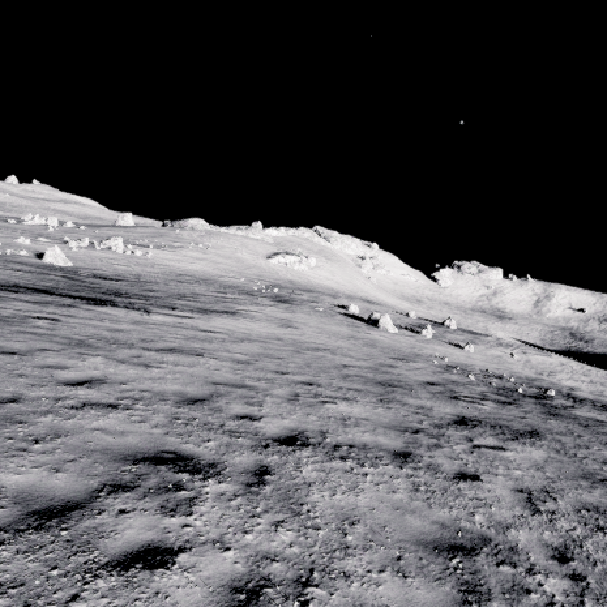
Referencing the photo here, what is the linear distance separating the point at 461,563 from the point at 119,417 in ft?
17.3

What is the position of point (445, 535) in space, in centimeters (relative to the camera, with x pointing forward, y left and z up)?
(545, -183, -303)

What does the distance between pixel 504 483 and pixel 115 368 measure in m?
8.10

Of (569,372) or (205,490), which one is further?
(569,372)

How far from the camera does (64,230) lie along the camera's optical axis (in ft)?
165

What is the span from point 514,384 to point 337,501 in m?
18.0

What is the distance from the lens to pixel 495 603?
4360 mm

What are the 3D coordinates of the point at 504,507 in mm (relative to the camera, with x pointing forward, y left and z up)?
(6702, -3168, -3245)

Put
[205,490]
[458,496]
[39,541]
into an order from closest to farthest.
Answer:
[39,541] → [205,490] → [458,496]

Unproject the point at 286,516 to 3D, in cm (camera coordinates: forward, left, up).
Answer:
(502, 22, -260)

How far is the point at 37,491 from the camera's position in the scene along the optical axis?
4353mm

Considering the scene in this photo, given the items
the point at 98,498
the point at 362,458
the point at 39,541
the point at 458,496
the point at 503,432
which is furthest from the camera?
the point at 503,432

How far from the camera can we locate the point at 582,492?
8.10 meters

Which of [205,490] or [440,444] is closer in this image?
[205,490]

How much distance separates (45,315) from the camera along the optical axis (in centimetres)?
1257

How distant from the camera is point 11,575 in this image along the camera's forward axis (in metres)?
3.26

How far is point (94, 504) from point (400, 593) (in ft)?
10.9

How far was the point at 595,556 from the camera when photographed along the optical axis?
5852mm

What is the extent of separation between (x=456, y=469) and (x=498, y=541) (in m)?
2.17

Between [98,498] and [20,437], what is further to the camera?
[20,437]

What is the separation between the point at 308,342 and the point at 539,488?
1190cm

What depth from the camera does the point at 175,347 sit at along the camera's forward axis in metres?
12.1

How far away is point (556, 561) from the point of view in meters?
5.47
